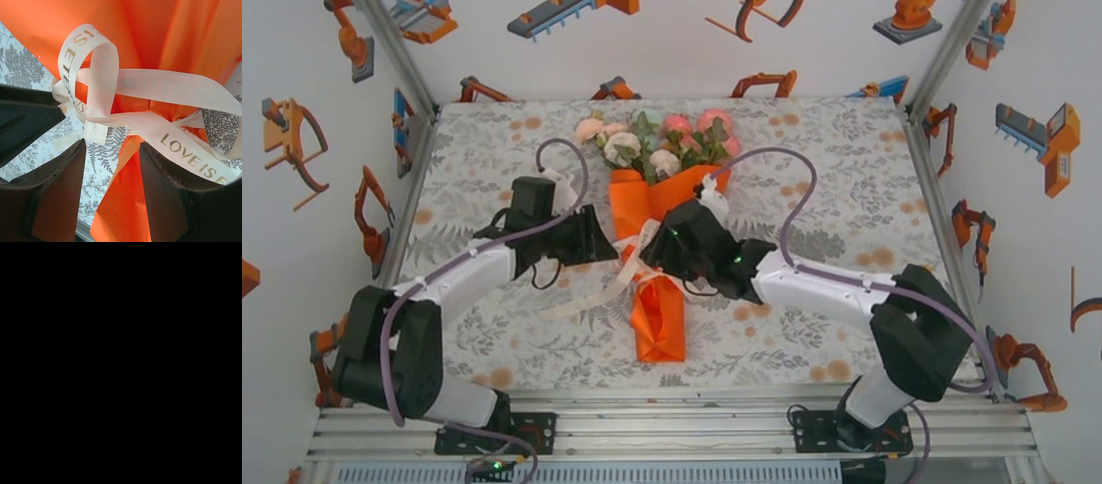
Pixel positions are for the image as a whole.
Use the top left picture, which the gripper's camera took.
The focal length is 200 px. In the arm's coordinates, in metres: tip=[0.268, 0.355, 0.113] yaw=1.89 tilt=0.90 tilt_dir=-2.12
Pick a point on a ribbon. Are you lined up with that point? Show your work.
Ribbon: pixel (104, 103)
Where the gripper would land if it went straight down: (133, 136)
Gap right in the picture ≈ -0.018 m
Gap up in the picture ≈ 0.029 m
Picture right, in the arm's axes = (cos(yaw), sin(yaw)) = (cos(1.89), sin(1.89)) = (-0.314, 0.949)
Picture up, in the arm's axes = (-sin(yaw), cos(yaw)) = (-0.949, -0.314)
Move = gap right × picture right + gap up × picture up = -0.018 × (-0.314, 0.949) + 0.029 × (-0.949, -0.314) = (-0.022, -0.026) m
Goal = tip + move = (0.268, 0.355) + (-0.022, -0.026) = (0.246, 0.329) m
Length of the move = √((-0.022)² + (-0.026)²) = 0.034 m
Lined up (within 0.02 m)? 0.034 ≥ 0.02, so no
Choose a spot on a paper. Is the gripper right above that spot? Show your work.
Paper: pixel (126, 202)
Where the gripper would land if it went straight down: (133, 136)
Gap right in the picture ≈ -0.010 m
Gap up in the picture ≈ -0.072 m
Picture right, in the arm's axes = (cos(yaw), sin(yaw)) = (cos(1.89), sin(1.89)) = (-0.314, 0.949)
Picture up, in the arm's axes = (-sin(yaw), cos(yaw)) = (-0.949, -0.314)
Move = gap right × picture right + gap up × picture up = -0.010 × (-0.314, 0.949) + (-0.072) × (-0.949, -0.314) = (0.071, 0.013) m
Goal = tip + move = (0.268, 0.355) + (0.071, 0.013) = (0.339, 0.368) m
Length of the move = √(0.071² + 0.013²) = 0.072 m
Lined up (within 0.02 m)? 0.072 ≥ 0.02, so no
